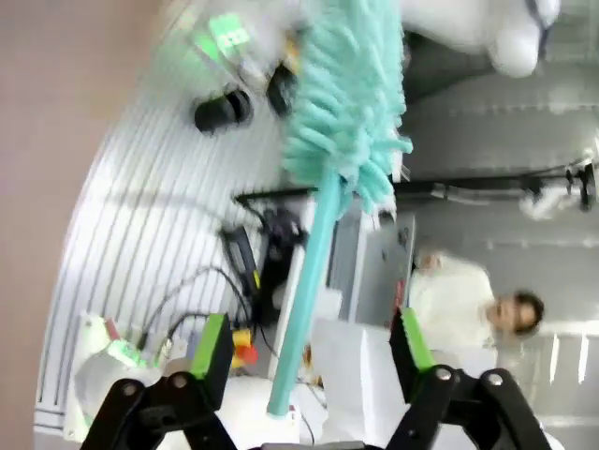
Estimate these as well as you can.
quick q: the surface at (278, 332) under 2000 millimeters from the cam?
yes
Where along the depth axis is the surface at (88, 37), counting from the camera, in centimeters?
34.5 centimeters
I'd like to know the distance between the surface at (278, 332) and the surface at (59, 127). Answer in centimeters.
61.7 centimeters
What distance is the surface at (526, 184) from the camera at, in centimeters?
36.4 centimeters
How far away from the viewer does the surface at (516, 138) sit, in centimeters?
237.2 centimeters
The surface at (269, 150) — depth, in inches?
34.9 inches
